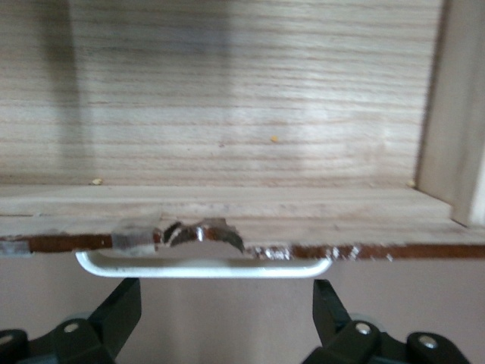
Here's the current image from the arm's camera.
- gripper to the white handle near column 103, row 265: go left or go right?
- Left.
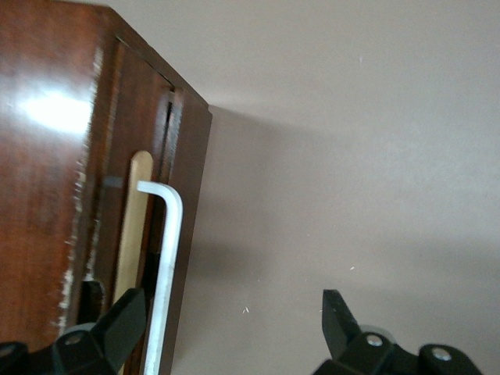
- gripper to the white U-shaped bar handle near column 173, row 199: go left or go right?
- Left.
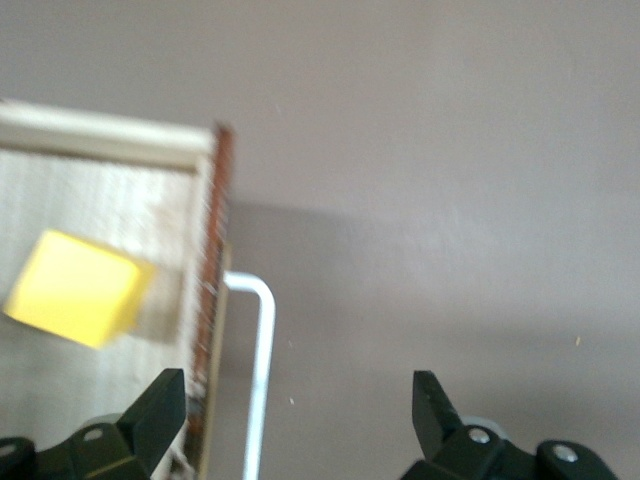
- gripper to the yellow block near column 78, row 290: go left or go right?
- Left.
